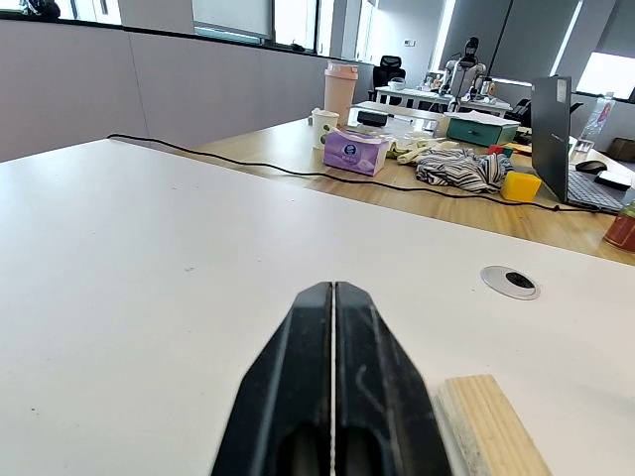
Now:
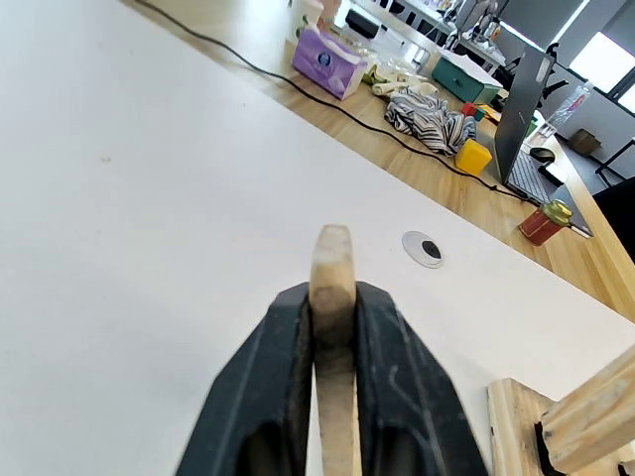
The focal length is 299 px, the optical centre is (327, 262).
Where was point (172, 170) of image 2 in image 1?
[245, 264]
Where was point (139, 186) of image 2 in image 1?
[221, 283]
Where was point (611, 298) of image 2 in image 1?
out of view
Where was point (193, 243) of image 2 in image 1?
[276, 322]
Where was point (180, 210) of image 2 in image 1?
[258, 295]
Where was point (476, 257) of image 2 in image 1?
[573, 277]
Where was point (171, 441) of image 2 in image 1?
out of view
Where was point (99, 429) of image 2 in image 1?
out of view
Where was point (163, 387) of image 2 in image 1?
out of view
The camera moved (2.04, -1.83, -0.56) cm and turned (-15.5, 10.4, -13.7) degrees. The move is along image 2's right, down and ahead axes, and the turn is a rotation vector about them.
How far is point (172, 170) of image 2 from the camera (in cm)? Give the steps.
In image 1: (245, 264)
Lens distortion: small
Without the rotation = (245, 264) rotated by (15.5, -10.4, 13.7) degrees = (190, 150)
Shift in y = 150 − 170 = -20 px
Pixels from centre = 150 − 262 = -112 px
Depth = (focal length × move down − pixels from centre × move ahead) ÷ shift = (299 × (-1.83) − (-112) × (-0.56)) ÷ (-20) = (-547.17 − 62.72) ÷ (-20) = -609.89 ÷ (-20) = 30.5 cm
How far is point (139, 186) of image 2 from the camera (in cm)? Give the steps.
In image 1: (221, 283)
Lens distortion: small
Without the rotation = (221, 283) rotated by (15.5, -10.4, 13.7) degrees = (159, 164)
Shift in y = 164 − 186 = -22 px
Pixels from centre = 164 − 262 = -98 px
Depth = (focal length × move down − pixels from centre × move ahead) ÷ shift = (299 × (-1.83) − (-98) × (-0.56)) ÷ (-22) = (-547.17 − 54.88) ÷ (-22) = -602.05 ÷ (-22) = 27.4 cm
